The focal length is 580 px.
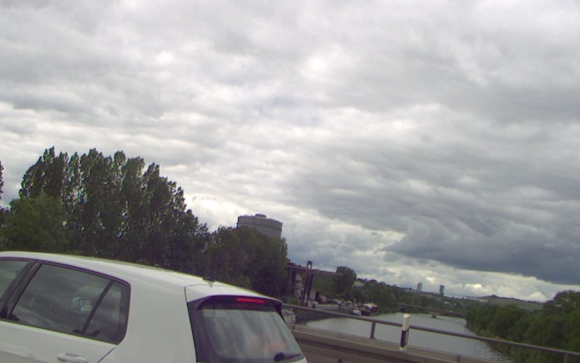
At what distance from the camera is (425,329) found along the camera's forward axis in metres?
10.3

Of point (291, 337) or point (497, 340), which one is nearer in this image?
point (291, 337)

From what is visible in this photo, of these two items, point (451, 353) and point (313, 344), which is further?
point (451, 353)

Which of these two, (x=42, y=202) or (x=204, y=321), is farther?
(x=42, y=202)

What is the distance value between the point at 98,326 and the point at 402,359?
6535mm

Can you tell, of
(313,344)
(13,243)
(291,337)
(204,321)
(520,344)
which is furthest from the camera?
(13,243)

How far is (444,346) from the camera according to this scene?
32.2 ft

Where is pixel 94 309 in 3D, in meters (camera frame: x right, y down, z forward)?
(-1.13, 0.71, 3.20)

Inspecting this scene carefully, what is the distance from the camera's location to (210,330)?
301 cm

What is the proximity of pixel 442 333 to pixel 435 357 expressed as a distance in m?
0.40

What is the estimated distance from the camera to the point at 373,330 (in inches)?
414

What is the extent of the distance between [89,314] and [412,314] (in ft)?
22.5

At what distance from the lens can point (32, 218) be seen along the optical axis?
6635 centimetres

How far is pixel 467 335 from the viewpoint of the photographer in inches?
393

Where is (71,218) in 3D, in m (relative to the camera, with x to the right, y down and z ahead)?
(-28.45, 4.44, 72.82)

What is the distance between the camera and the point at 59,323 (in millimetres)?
3643

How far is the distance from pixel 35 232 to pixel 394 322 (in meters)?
65.6

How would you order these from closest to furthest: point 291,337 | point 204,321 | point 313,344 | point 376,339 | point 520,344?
point 204,321 → point 291,337 → point 313,344 → point 520,344 → point 376,339

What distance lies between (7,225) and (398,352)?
73165mm

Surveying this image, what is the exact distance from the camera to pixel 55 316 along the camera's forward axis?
12.5 ft

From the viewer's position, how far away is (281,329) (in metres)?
2.91

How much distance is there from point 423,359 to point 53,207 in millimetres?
70224

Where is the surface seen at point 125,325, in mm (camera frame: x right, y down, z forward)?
(-1038, 873, 3522)
